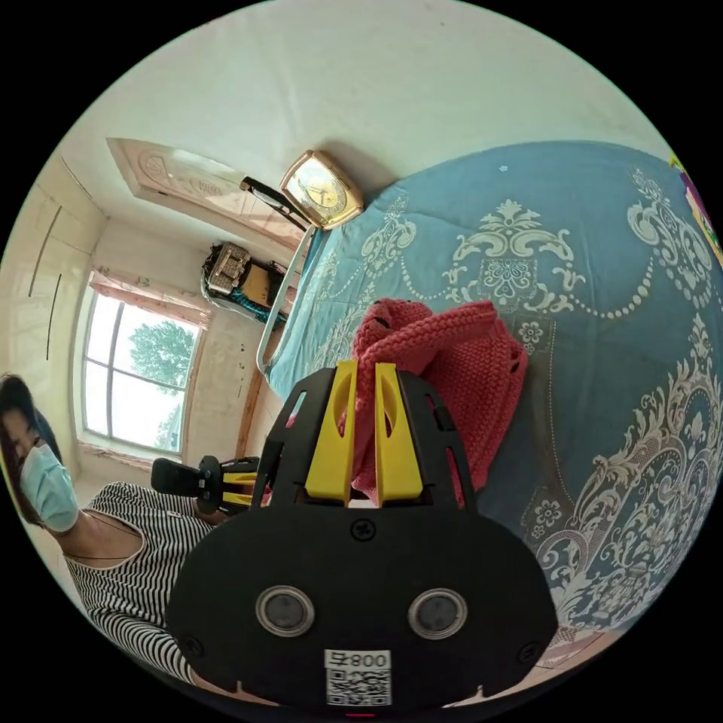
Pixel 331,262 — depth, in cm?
About 85.3cm.
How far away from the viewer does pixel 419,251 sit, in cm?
About 48.0cm.
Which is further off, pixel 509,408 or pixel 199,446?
Pixel 199,446.
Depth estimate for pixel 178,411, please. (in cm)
About 255.3cm.
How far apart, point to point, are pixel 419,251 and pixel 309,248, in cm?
About 78.4cm.
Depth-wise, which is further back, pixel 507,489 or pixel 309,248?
Pixel 309,248.
